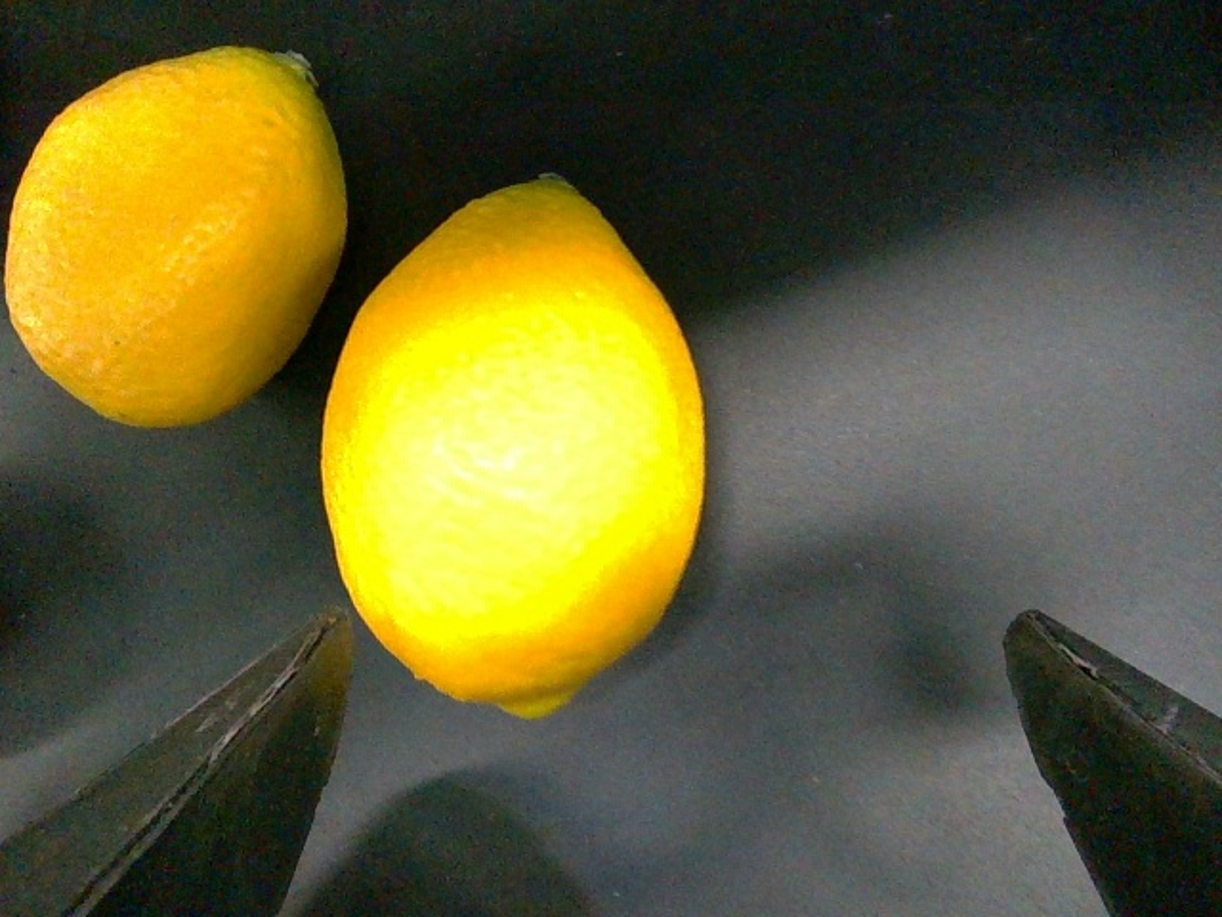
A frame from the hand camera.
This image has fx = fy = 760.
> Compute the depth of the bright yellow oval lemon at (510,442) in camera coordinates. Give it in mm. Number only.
104
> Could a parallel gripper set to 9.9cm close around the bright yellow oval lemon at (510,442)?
Yes.
